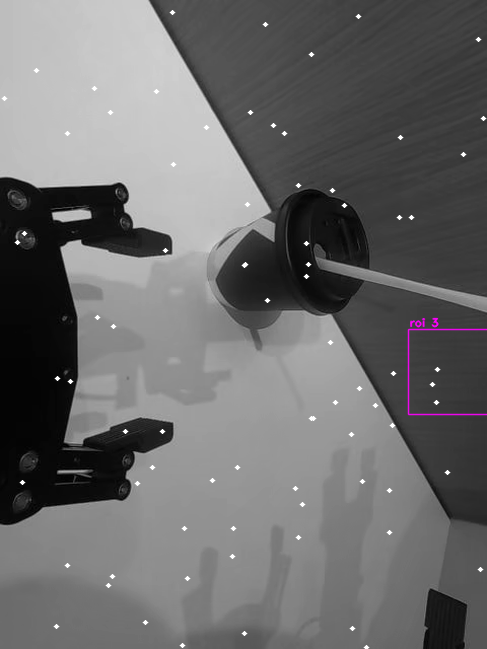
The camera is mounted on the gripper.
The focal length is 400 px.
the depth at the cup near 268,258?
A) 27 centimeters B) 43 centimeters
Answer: A)
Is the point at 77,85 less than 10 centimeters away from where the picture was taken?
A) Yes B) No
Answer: B)
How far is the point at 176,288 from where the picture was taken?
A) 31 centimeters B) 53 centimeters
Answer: A)
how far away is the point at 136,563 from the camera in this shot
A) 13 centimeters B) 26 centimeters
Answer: B)
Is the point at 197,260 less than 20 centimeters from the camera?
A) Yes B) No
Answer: B)
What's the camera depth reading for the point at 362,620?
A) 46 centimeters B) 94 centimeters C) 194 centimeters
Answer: A)
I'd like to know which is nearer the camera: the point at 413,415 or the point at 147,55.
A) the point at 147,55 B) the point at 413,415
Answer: A)
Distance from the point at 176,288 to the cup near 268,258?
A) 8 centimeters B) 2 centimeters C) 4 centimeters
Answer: A)
